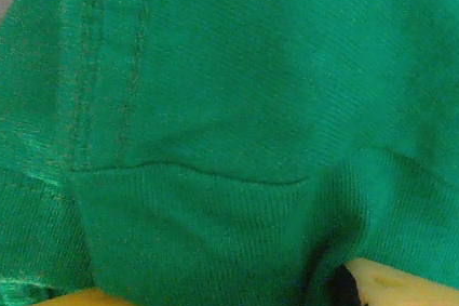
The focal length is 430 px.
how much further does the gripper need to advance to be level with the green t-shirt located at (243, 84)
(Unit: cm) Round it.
That'd be 1 cm.
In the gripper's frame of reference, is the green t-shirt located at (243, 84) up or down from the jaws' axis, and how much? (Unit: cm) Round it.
It's 4 cm up in the gripper's frame.
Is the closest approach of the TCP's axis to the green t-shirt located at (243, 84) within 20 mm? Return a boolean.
False
